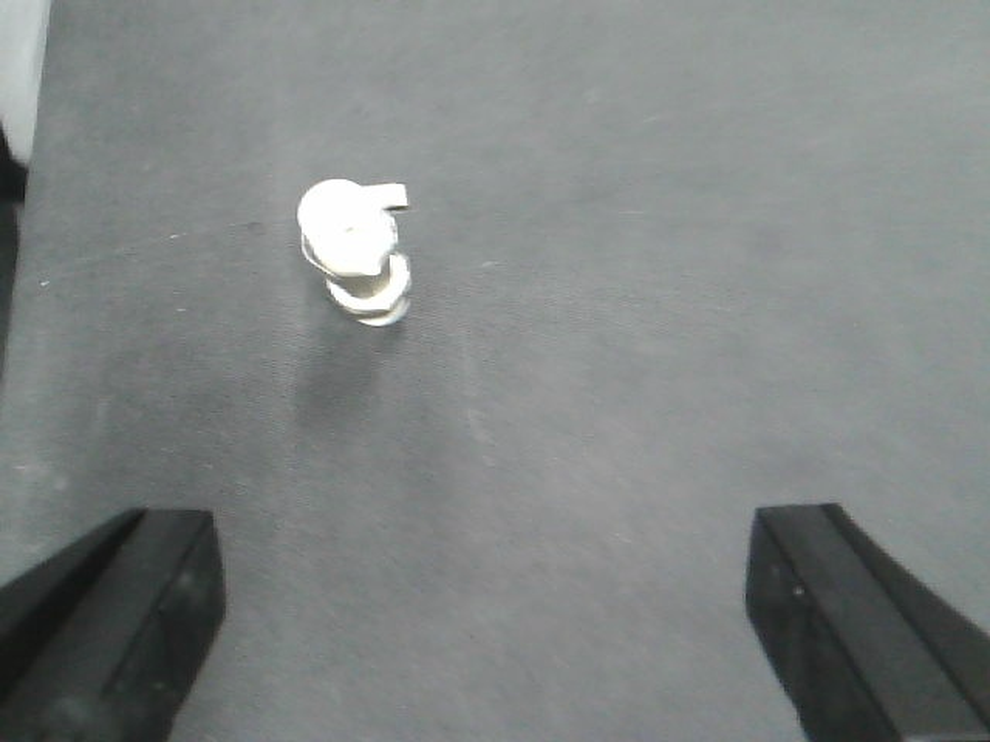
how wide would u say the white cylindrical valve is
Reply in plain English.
0.042 m or so.
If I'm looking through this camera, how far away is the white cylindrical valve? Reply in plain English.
It's 0.326 m away.
